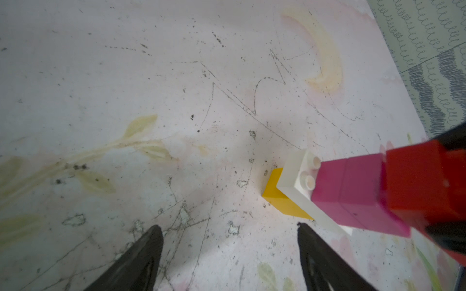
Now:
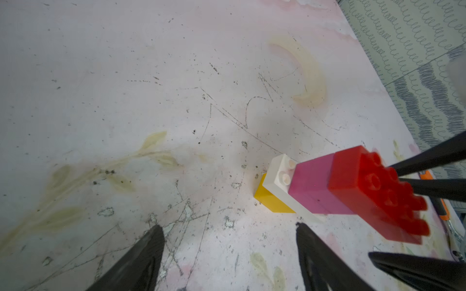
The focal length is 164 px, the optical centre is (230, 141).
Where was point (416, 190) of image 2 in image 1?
moved
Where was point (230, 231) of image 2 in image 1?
[234, 239]
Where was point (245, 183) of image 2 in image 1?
[252, 181]
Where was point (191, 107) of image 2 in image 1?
[188, 86]
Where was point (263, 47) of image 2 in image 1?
[275, 18]
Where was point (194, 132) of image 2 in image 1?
[192, 117]
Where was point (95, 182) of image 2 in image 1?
[58, 181]
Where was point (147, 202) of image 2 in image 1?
[131, 206]
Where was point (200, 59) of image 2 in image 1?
[201, 26]
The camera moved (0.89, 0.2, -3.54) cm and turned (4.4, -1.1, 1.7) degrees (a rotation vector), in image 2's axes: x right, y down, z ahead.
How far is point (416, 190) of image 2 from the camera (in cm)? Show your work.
Match in image 1: it moved, so can't triangulate
Depth by eye ~ 13.8 cm
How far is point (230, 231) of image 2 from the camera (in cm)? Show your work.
Match in image 1: (234, 239)
Lens distortion: small, but non-square pixels can throw off triangulation
Depth by eye ~ 17.1 cm
